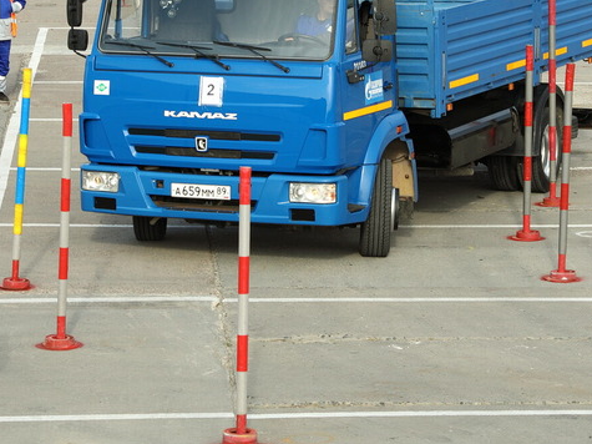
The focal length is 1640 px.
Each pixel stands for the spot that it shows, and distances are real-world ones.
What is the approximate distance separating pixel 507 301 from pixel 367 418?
288 cm

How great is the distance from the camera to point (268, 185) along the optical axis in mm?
12370

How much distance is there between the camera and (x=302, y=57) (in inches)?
488

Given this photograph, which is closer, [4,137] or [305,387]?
[305,387]

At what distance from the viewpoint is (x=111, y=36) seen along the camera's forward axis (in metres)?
12.9

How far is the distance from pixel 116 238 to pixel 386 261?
2392 mm

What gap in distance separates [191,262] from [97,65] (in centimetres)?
174

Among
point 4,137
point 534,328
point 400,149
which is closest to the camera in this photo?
point 534,328

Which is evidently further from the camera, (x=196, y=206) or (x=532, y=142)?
(x=532, y=142)

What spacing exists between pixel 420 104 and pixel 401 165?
533mm

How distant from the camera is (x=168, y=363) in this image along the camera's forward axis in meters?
10.5

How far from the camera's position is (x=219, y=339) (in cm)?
1105

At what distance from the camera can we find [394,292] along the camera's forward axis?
40.2 ft

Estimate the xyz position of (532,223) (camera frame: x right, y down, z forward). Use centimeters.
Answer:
(211, 2, 1459)

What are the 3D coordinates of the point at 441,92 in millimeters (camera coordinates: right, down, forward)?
(1201, -1061, 13475)

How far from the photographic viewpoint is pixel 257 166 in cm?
1239

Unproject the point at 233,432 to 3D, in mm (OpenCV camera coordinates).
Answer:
(-335, 1132, 8973)

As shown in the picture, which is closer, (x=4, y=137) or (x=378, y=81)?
(x=378, y=81)

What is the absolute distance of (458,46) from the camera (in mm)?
13713

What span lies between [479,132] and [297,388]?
5136mm

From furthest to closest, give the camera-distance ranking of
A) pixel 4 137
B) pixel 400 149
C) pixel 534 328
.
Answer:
1. pixel 4 137
2. pixel 400 149
3. pixel 534 328

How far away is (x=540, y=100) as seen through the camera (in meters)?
15.7

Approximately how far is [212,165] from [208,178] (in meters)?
0.11
